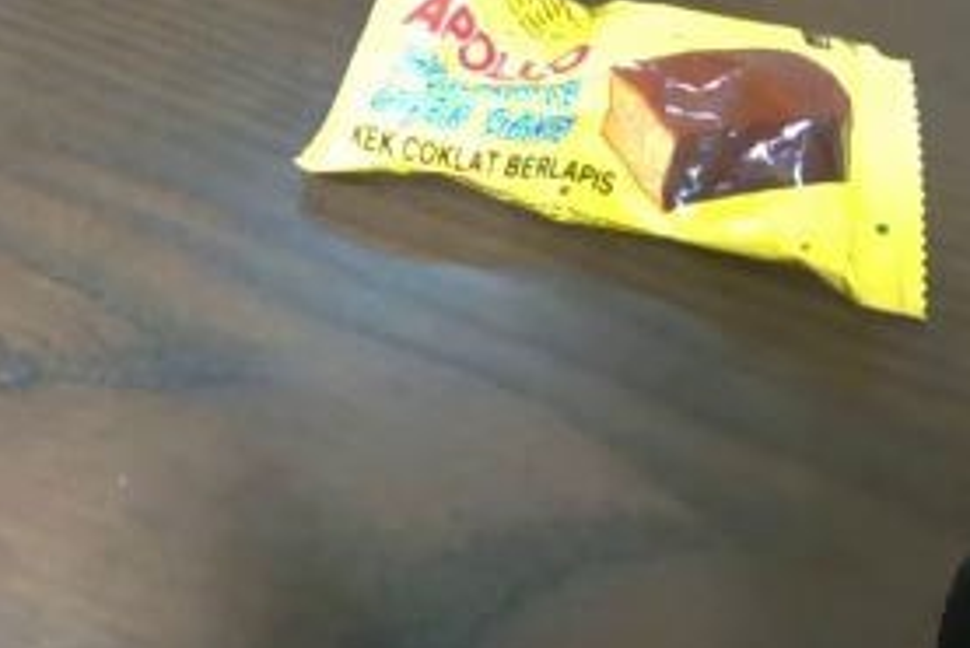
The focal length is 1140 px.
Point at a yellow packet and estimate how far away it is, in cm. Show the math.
Location: (691, 127)
Opposite edges: (366, 31), (917, 164)
Span in the image = sqrt((917 - 366)**2 + (164 - 31)**2) = 567 px
Actual span ~ 10.2 cm
Depth = focal length * actual span / span in the image = 1140 * 10.2 / 567 = 20.5 cm
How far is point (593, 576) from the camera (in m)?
0.181
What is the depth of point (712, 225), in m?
0.199
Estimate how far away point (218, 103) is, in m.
0.213
